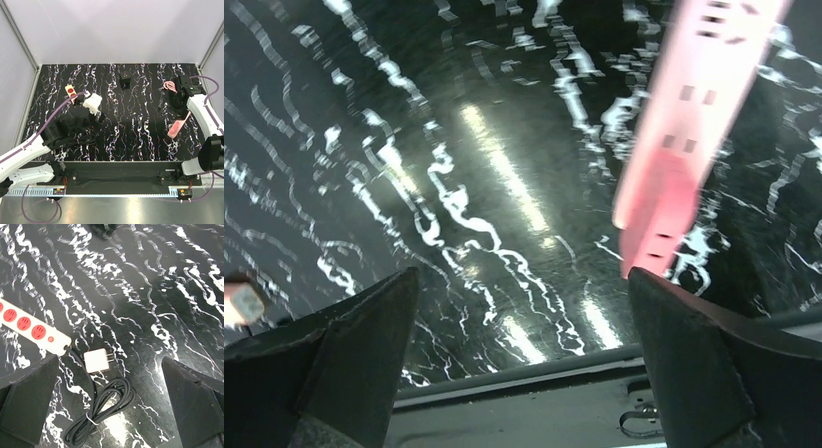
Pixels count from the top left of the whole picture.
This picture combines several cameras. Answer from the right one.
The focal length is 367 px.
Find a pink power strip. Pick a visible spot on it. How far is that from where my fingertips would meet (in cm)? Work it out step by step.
Where the fingertips would meet: at (522, 275), depth ~ 14.9 cm
Pink power strip: at (700, 121), depth ~ 20.2 cm
Forward = object depth - fingertip depth = 20.2 - 14.9 = 5.3 cm
Right of the fingertips ~ 9.9 cm
Down from the fingertips ~ -7.9 cm
Distance = sqrt(forward**2 + right**2 + down**2) = sqrt(5.3**2 + 9.9**2 + (-7.9)**2) = 13.7 cm
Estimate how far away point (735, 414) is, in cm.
7.4
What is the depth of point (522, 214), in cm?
28.9
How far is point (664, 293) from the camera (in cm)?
11.1
